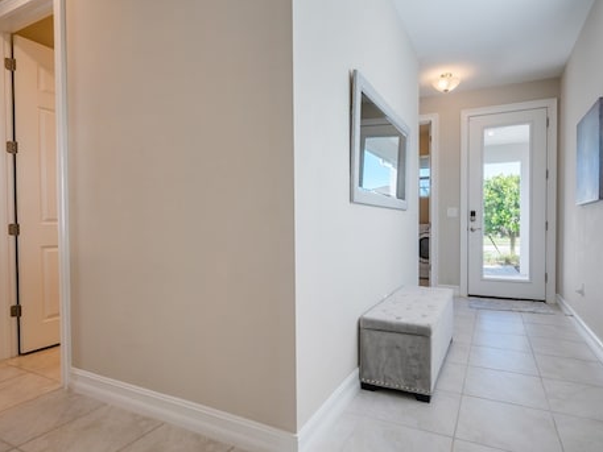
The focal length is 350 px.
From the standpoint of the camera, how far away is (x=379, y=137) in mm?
2363

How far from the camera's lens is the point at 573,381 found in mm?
1963

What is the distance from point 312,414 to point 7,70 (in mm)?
3093

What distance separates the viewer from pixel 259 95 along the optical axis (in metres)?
1.48

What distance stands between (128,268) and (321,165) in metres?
1.13

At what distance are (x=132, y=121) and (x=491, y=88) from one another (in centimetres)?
426

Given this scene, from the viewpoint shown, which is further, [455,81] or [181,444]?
[455,81]

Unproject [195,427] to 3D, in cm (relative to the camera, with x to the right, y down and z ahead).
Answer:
(-48, 93, 165)

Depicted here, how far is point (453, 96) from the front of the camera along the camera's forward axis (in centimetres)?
457

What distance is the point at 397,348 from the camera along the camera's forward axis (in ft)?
6.23

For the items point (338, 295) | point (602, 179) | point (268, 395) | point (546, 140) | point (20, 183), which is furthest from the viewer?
point (546, 140)

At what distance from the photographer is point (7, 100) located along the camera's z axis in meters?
2.72

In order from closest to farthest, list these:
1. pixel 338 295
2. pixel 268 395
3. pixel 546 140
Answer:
1. pixel 268 395
2. pixel 338 295
3. pixel 546 140

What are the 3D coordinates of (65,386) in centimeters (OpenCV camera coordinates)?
(-136, 94, 217)

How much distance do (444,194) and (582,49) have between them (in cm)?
205

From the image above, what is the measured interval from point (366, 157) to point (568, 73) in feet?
10.2

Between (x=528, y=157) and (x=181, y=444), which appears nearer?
(x=181, y=444)

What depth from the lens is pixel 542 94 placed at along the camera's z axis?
4050mm

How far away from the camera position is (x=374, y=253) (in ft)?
7.65

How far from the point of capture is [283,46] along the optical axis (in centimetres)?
141

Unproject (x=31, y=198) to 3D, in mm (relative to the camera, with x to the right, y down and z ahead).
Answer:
(-1973, -196, 2816)

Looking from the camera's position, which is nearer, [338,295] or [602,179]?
[338,295]

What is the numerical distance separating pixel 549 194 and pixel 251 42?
402cm
